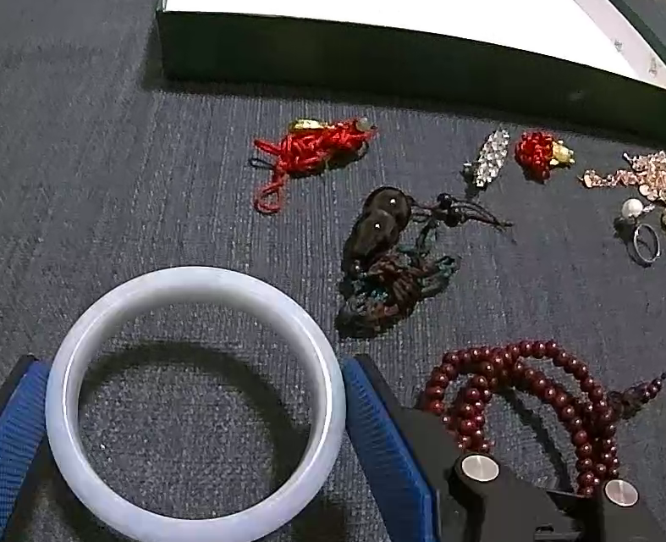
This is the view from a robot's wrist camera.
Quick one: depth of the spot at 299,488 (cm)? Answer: Roughly 10.8 cm from the viewpoint.
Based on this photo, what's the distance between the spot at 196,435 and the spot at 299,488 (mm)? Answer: It's about 40 mm.
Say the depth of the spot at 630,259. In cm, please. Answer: Estimated at 21.1 cm.
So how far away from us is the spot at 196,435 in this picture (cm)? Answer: Somewhere near 13.4 cm.
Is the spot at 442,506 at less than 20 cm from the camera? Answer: Yes
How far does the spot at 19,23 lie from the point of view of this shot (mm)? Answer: It's 222 mm away.
